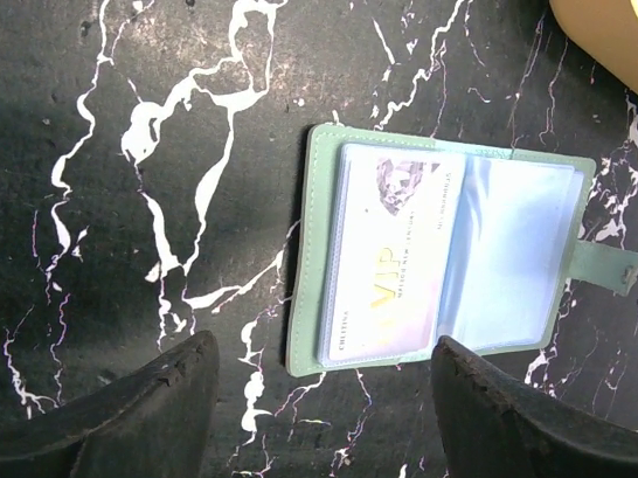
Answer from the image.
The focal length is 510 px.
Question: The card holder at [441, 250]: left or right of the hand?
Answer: right

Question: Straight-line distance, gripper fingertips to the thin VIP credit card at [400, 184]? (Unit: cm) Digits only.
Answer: 8.8

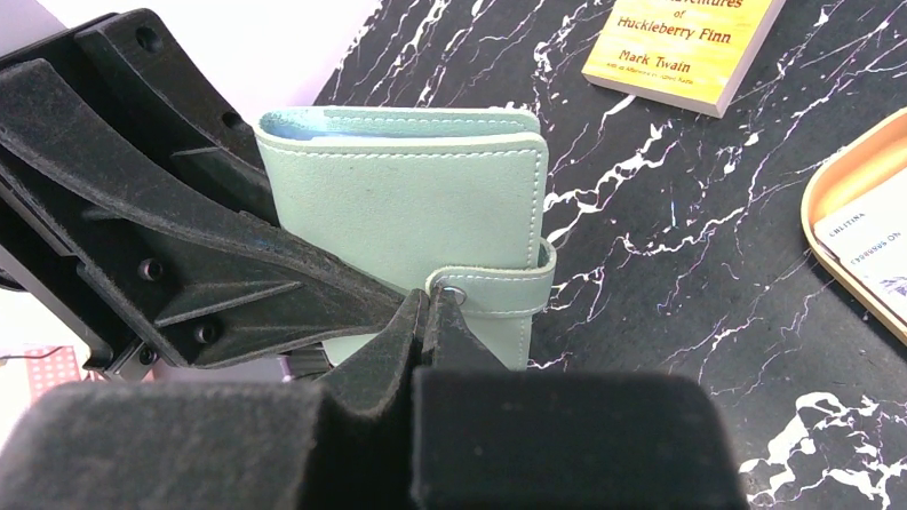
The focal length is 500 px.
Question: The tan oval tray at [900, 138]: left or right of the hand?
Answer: right

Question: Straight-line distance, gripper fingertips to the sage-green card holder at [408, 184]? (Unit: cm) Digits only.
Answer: 4.0

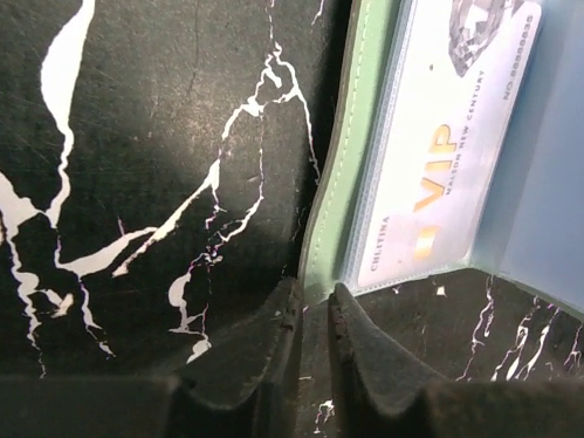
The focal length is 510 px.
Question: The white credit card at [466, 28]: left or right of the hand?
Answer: right

